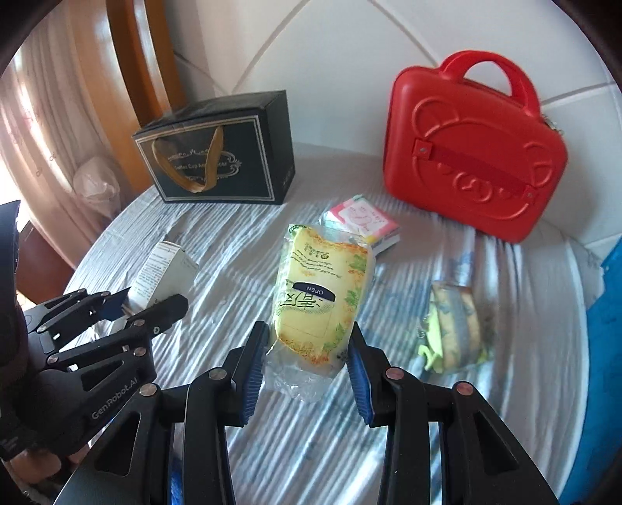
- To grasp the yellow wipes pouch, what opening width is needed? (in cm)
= 3.8
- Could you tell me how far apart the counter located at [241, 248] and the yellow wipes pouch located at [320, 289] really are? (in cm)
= 26.5
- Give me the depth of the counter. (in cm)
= 34.9
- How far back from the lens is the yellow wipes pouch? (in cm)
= 10.7
